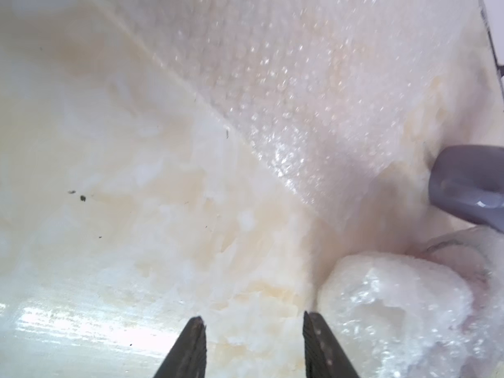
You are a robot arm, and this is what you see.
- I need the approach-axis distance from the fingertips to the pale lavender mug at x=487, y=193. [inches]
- 7.1 inches
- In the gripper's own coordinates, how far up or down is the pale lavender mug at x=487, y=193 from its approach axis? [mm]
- down by 48 millimetres
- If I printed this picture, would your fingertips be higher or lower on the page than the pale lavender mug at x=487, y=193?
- lower
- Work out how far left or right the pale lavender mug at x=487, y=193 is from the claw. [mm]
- right by 238 millimetres
